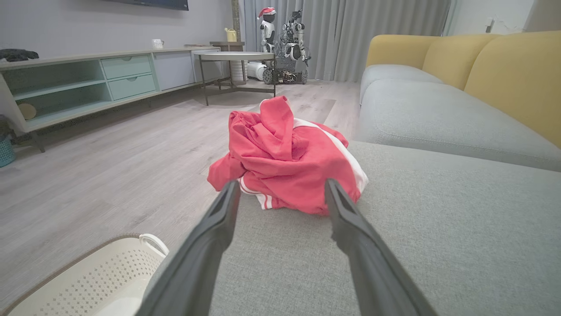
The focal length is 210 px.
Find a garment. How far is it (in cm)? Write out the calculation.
Location: (289, 152)
Opposite edges: (229, 134), (363, 189)
Span in the image = √((363 − 229)² + (189 − 134)²) = 145 px
True span ≈ 19.0 cm
Distance from the camera = focal length × true span ÷ span in the image = 210 × 19.0 ÷ 145 = 27.5 cm
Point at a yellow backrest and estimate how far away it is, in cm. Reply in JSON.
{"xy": [515, 76], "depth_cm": 88.3}
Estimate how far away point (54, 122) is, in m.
1.256
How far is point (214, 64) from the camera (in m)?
2.517
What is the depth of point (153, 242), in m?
0.510
